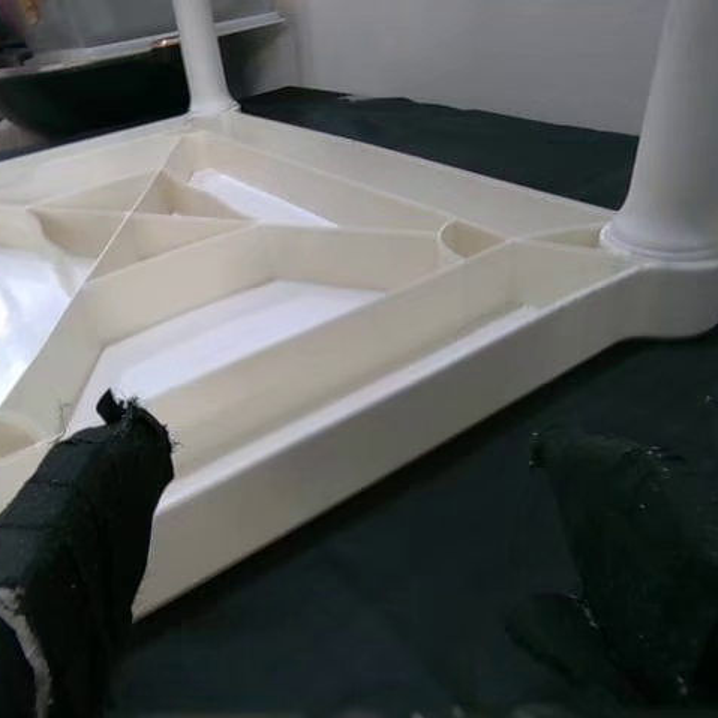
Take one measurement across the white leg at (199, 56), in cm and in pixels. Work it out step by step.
Physical size ≈ 3.5 cm
Edge pixels: (183, 59), (220, 53)
Apparent size = √((220 − 183)² + (59 − 53)²) = 37 px
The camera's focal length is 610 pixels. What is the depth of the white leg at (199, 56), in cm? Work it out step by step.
Distance = focal length × physical size / apparent size = 610 × 3.5 / 37 = 57.7 cm
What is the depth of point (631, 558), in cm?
7.7
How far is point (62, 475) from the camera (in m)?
0.076
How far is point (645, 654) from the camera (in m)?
0.074
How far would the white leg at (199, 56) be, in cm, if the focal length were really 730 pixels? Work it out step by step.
Distance = focal length × physical size / apparent size = 730 × 3.5 / 37 = 69.1 cm
